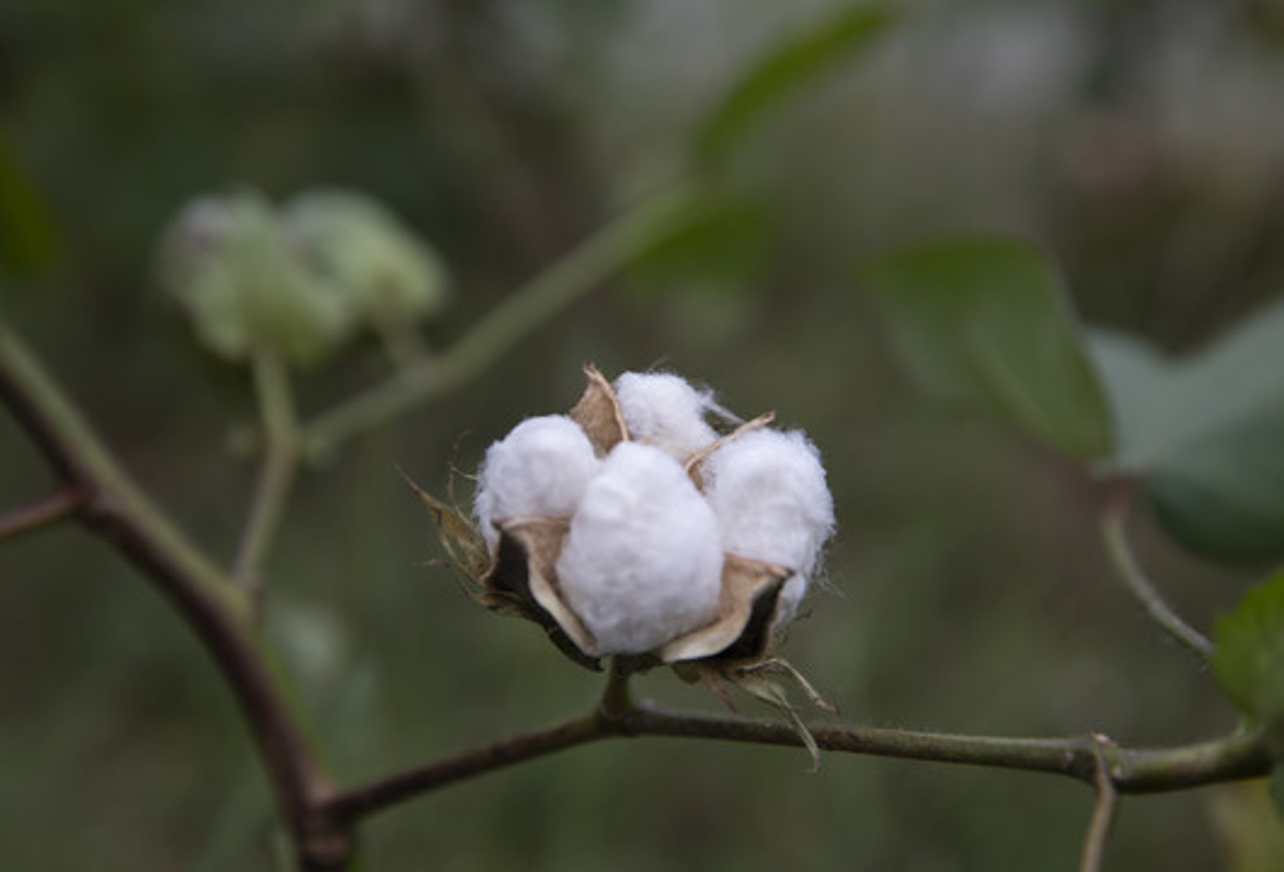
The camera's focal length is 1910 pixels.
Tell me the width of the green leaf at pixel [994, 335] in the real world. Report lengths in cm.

Approximately 3.6 cm

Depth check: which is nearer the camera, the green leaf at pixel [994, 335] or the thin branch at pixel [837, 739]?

The thin branch

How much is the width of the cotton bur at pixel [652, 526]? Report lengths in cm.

Approximately 6.1 cm

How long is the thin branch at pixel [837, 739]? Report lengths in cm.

Approximately 13.8 cm

